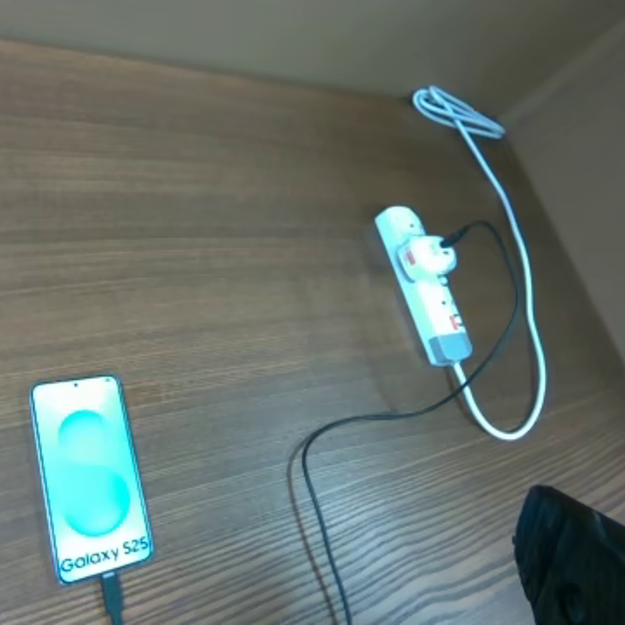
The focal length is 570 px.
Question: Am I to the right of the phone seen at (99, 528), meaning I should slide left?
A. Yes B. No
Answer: A.

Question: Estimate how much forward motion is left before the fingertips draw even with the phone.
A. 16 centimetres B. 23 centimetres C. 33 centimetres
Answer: B.

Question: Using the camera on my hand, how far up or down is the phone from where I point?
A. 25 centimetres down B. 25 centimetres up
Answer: A.

